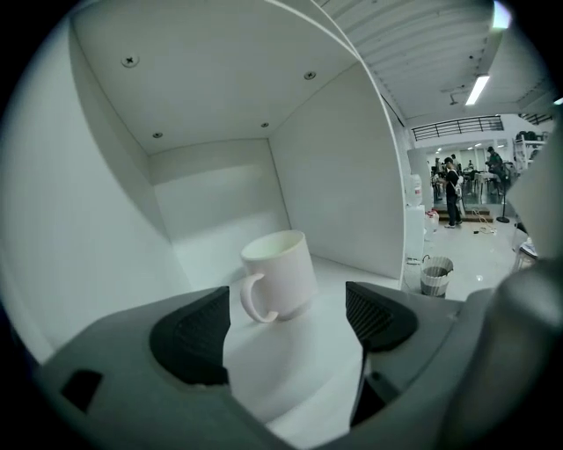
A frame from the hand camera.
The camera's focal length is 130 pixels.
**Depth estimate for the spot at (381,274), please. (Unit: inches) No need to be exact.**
6 inches

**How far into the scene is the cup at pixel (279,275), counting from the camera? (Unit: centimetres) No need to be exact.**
13 centimetres

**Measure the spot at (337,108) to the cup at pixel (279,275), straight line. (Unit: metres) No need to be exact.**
0.22 metres

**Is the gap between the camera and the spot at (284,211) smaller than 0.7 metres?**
Yes

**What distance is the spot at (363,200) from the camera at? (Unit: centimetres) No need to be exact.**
16 centimetres

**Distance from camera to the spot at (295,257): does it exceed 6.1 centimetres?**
Yes

